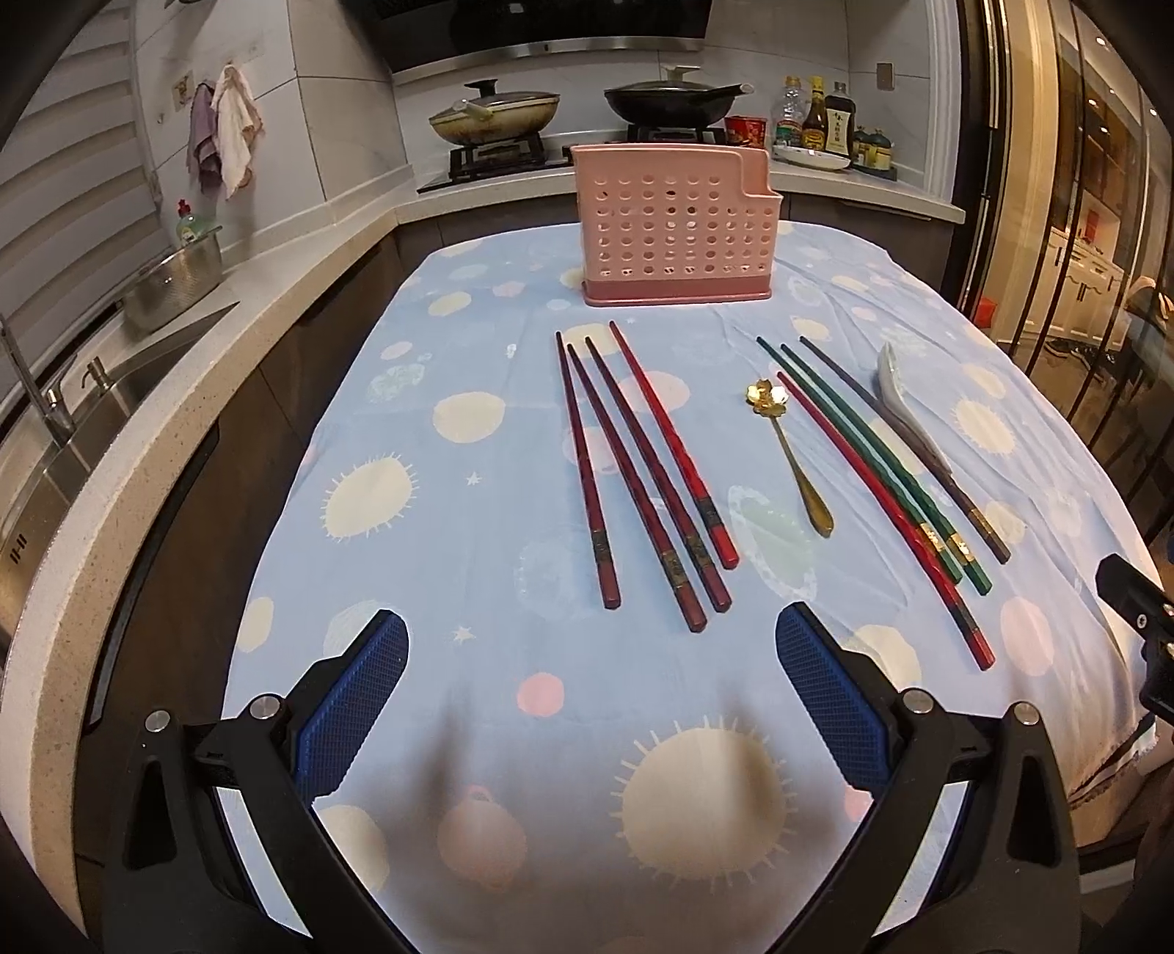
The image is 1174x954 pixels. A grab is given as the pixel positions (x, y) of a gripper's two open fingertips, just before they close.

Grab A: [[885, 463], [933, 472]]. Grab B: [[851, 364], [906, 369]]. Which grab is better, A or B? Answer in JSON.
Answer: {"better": "B", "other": "misses"}

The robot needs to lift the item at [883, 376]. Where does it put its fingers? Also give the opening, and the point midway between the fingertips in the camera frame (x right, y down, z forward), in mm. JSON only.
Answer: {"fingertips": [[846, 360], [925, 403]], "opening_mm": 72, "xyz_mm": [223, -72, 281]}

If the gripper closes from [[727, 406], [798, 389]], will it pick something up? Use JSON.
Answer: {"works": true}

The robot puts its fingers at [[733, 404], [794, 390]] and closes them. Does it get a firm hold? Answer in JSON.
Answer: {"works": true}

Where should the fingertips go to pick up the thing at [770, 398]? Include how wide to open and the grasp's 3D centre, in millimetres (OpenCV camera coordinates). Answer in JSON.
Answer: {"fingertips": [[732, 390], [799, 407]], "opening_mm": 47, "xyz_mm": [116, -51, 277]}

